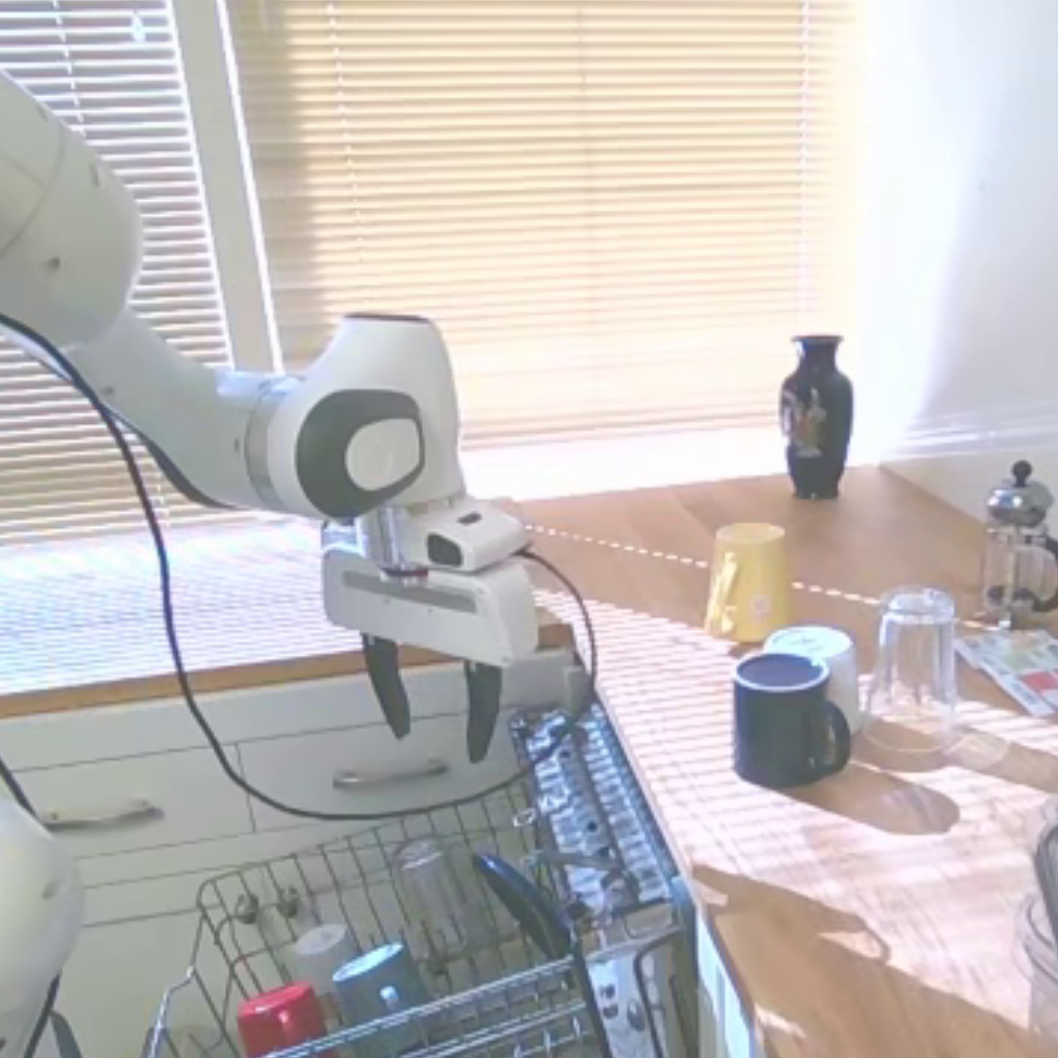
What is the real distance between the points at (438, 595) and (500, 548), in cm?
7.0
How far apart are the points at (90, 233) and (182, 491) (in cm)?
27.5
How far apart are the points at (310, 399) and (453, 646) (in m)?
0.227
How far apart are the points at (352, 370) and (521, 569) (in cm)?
19.1
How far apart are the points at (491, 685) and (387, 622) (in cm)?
9.8
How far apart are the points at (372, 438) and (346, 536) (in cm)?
18.8
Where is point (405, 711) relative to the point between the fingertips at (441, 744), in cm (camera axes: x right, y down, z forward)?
-3.3, -2.7, 1.6
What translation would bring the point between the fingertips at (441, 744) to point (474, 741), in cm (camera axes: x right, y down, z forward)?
3.3, -0.5, -4.1
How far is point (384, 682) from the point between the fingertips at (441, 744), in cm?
7.0
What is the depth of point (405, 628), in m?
0.927
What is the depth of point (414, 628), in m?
0.922
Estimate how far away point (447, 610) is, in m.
0.894
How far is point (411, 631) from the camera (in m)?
0.925
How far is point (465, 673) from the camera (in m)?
0.918
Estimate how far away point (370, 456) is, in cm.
77.7
